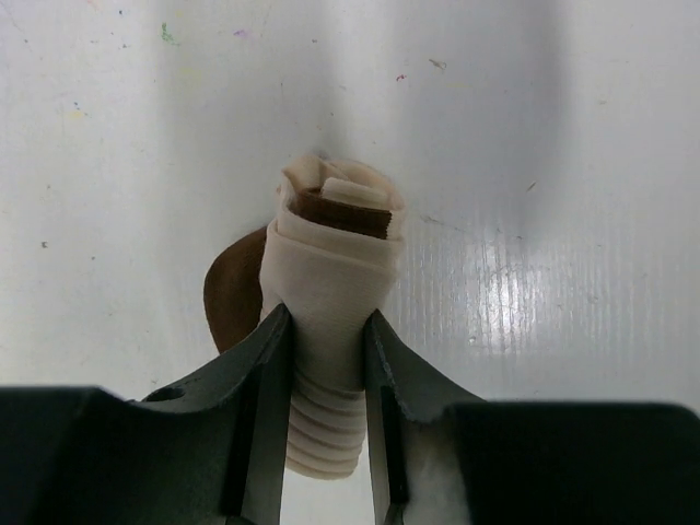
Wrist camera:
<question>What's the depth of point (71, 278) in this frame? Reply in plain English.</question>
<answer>The estimated depth of point (71, 278) from the camera is 7.2 in.</answer>
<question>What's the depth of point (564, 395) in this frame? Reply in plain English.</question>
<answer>The estimated depth of point (564, 395) from the camera is 6.7 in.</answer>
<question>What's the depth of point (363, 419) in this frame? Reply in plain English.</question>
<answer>The estimated depth of point (363, 419) from the camera is 5.6 in.</answer>
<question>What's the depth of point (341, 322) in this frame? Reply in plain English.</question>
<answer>The estimated depth of point (341, 322) from the camera is 5.1 in.</answer>
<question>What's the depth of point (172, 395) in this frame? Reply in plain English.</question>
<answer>The estimated depth of point (172, 395) from the camera is 2.8 in.</answer>
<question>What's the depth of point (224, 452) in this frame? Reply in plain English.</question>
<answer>The estimated depth of point (224, 452) from the camera is 2.4 in.</answer>
